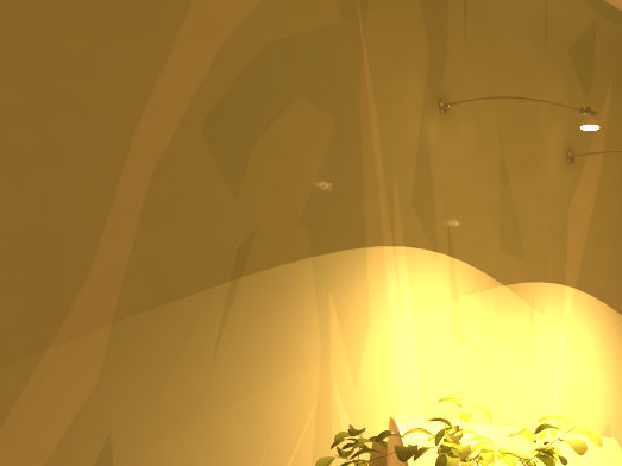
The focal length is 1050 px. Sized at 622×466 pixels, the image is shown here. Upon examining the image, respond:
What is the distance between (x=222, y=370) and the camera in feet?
8.01

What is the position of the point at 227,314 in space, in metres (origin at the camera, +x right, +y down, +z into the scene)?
(-0.19, 0.19, 2.47)

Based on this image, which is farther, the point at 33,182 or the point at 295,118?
the point at 295,118

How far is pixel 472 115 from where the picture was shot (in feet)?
10.3

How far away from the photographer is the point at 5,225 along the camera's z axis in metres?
2.14

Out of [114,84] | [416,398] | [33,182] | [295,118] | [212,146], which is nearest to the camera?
[33,182]

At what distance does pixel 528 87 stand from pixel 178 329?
5.01 feet

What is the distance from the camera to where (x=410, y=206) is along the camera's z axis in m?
2.91

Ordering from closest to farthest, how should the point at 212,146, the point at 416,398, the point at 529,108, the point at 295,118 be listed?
the point at 212,146 → the point at 295,118 → the point at 416,398 → the point at 529,108

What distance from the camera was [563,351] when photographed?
3300mm

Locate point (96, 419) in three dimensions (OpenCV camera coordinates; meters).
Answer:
(-0.45, 0.39, 2.22)

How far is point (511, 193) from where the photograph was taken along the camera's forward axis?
3.21 meters

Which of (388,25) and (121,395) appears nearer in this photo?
(121,395)

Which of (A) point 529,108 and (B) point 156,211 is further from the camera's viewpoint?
(A) point 529,108

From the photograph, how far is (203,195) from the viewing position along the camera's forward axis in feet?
8.08

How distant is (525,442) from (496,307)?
1.33ft

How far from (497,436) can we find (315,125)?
1017 mm

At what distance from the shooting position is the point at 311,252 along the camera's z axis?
2656 millimetres

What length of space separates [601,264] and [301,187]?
1.31 metres

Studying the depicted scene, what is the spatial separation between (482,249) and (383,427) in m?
0.66

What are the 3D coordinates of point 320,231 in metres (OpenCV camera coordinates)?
(0.02, 0.00, 2.69)

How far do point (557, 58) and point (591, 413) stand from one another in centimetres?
116

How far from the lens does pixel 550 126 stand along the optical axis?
11.1 ft
